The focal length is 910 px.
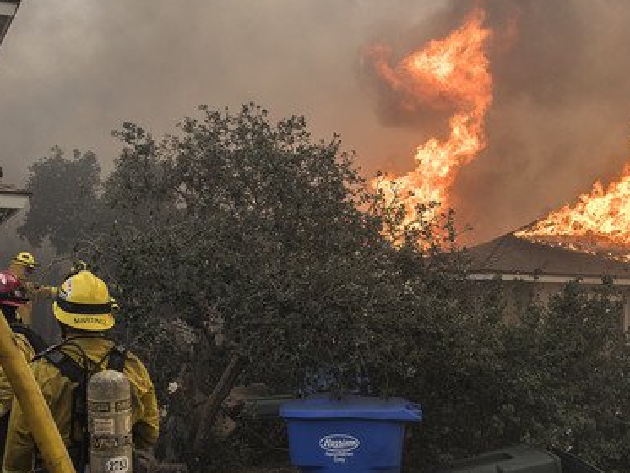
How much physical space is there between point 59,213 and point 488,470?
30.9 metres

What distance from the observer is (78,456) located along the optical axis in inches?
176

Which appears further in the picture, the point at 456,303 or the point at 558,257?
the point at 558,257

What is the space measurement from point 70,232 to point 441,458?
27905mm

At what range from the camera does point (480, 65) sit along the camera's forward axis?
76.4ft

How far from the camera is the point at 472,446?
26.1 feet

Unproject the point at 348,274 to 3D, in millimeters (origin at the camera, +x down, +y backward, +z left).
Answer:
(323, -7634, -283)

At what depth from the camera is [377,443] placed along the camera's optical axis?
19.8 ft

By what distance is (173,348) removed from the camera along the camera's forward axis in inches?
328

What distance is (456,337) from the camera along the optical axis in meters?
7.63

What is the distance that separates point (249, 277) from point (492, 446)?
2.58m

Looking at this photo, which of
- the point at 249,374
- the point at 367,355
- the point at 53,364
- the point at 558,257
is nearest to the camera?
the point at 53,364

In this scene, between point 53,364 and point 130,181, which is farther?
point 130,181

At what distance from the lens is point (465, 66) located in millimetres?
23133

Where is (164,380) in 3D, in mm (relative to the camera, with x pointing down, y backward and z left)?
(1374, -8590, 1428)

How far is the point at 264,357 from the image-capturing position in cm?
805

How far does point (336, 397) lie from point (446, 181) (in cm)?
1343

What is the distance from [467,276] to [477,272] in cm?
146

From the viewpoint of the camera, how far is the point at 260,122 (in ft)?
30.1

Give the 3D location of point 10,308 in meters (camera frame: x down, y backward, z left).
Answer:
(0.49, -6.12, 2.05)

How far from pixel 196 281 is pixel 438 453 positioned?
2.62 metres

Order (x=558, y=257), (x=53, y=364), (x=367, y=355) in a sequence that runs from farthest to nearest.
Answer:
(x=558, y=257) > (x=367, y=355) > (x=53, y=364)
